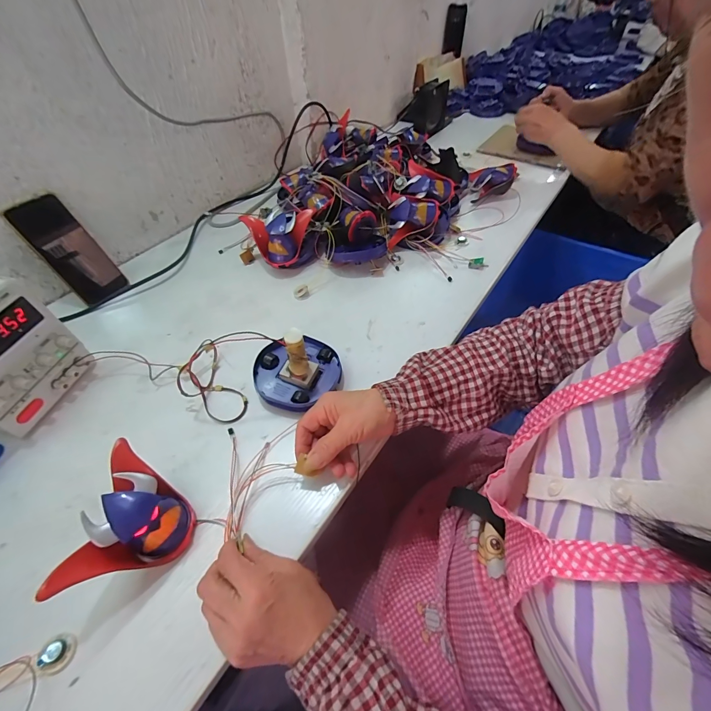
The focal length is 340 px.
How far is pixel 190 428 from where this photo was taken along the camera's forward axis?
42.2cm

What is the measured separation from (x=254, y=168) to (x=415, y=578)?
85.7 centimetres

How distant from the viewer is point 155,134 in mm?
586

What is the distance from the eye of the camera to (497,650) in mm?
320

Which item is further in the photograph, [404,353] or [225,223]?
[225,223]

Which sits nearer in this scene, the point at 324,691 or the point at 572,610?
the point at 572,610

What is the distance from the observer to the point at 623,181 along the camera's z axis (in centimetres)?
69.9

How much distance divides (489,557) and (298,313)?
0.40 meters

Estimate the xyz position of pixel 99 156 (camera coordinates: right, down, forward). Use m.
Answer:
(-0.405, -0.315, 0.539)

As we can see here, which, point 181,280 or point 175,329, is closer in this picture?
point 175,329

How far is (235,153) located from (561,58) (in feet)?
4.72

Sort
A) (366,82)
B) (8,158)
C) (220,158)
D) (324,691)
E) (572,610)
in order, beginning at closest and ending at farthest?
(572,610), (324,691), (8,158), (220,158), (366,82)

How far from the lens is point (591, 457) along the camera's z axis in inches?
9.66

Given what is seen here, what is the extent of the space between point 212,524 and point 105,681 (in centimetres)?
13.1

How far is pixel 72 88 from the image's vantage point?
48.4 centimetres

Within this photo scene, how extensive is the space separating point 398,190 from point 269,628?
0.70m

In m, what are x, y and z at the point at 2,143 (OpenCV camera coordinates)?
(-0.470, -0.282, 0.454)

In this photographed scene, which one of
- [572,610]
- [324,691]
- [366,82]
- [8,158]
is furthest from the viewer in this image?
[366,82]

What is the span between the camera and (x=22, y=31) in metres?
0.42

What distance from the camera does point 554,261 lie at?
90.8 centimetres

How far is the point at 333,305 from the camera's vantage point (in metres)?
0.55

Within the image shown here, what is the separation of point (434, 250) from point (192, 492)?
53.7 cm

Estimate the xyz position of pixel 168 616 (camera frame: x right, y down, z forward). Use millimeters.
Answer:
(-168, 234, 306)
